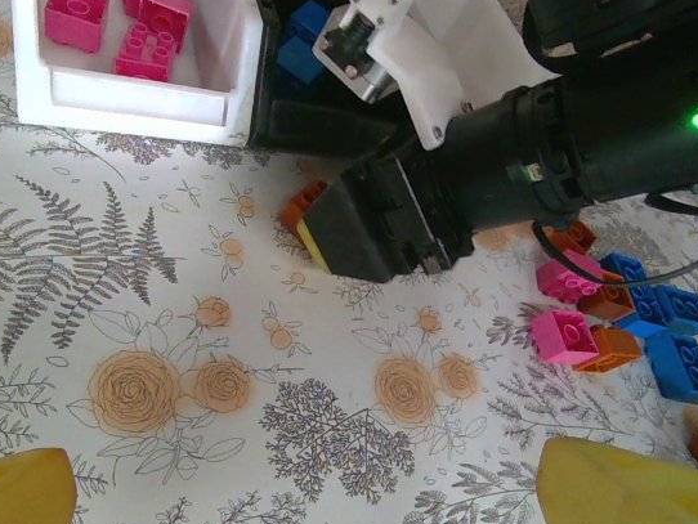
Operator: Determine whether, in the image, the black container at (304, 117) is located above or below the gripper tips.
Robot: above
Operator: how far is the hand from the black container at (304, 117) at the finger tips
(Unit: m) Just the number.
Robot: 0.250
